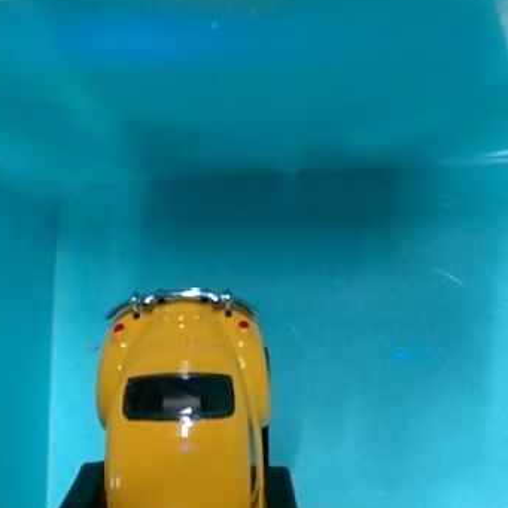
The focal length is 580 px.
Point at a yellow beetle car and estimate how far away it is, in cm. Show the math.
Location: (185, 370)
Endpoints: (105, 467), (264, 467)
Size in pixels = 264 - 105 = 159 px
Physical size: about 3.9 cm
Depth = focal length * physical size / size in pixels = 580 * 3.9 / 159 = 14.2 cm
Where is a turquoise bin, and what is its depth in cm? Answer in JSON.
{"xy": [420, 142], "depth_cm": 15.4}
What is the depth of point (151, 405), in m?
0.140
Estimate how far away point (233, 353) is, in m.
0.149
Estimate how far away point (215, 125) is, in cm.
14.8
